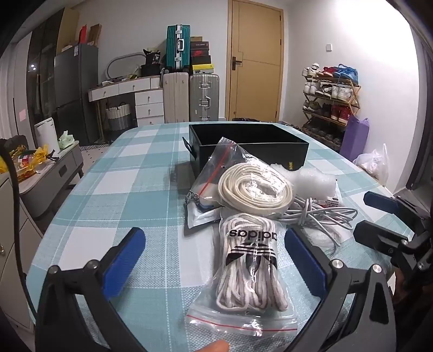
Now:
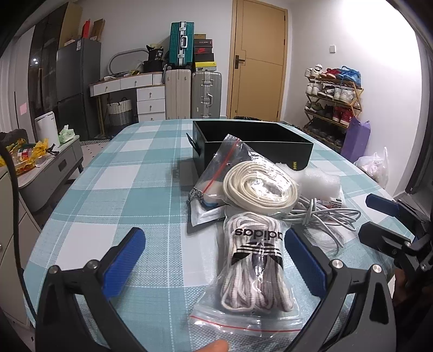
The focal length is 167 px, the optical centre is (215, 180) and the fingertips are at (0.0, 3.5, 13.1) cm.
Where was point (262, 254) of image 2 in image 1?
[256, 255]
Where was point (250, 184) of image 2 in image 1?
[244, 186]
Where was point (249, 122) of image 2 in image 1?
[244, 124]
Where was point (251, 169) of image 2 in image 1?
[245, 171]
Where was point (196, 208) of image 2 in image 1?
[193, 211]
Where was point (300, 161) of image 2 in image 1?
[296, 161]
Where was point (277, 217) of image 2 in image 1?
[272, 217]
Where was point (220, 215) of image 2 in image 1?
[216, 217]
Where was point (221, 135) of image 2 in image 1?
[216, 138]
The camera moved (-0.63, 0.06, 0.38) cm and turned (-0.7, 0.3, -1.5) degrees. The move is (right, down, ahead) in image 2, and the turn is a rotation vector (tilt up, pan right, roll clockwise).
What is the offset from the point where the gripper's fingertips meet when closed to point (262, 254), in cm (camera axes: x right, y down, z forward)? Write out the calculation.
In image 1: (256, 255)
Lens distortion: too large to triangulate
Estimated depth ≈ 11.3 cm
Right of the camera ≈ 3.6 cm
Down from the camera ≈ 5.6 cm
From the fingertips = (right, down, depth) - fingertips = (3.6, 5.6, 11.3) - (0.0, 3.5, 13.1) = (3.6, 2.1, -1.8) cm
Between the fingers? maybe
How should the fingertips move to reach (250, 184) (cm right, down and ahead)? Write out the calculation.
In image 1: (244, 186)
Lens distortion: small
Corrected for the turn = (244, 186) rotated by (0.7, -0.3, 1.5) degrees = (243, 185)
Parallax in x = 243 - 250 = -7 px, too small to triangulate
Estimated depth ≈ 17.0 cm
Right of the camera = (x - centre x) · depth / focal length = (250 - 215) · 17.0 / 167 = 3.6 cm
Down from the camera = (y - centre y) · depth / focal length = (184 - 180) · 17.0 / 167 = 0.4 cm
From the fingertips = (right, down, depth) - fingertips = (3.6, 0.4, 17.0) - (0.0, 3.5, 13.1) = (3.6, -3.1, 3.9) cm
Between the fingers? no
